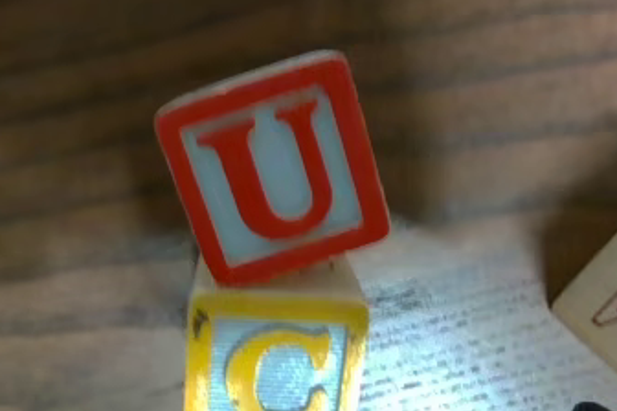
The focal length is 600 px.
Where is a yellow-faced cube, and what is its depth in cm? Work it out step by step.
Pixel: (276, 331)
Edges: (188, 350), (364, 357)
Span in pixels = √((364 − 188)² + (357 − 350)²) = 176 px
True span ≈ 2.9 cm
Depth = focal length × true span ÷ span in pixels = 600 × 2.9 ÷ 176 = 9.9 cm
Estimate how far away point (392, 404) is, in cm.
13.9
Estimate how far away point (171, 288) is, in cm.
12.8
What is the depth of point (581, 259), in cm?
13.0
